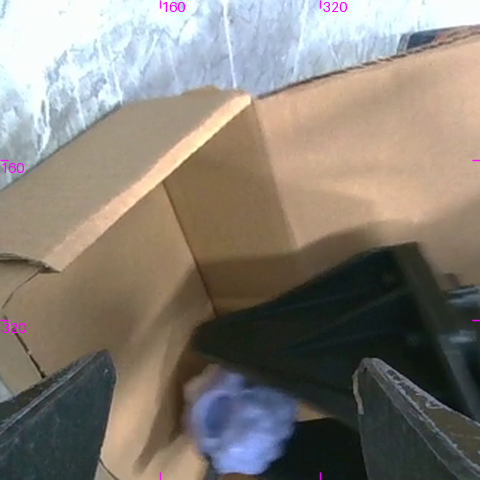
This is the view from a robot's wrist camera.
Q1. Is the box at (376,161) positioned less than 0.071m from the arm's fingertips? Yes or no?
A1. no

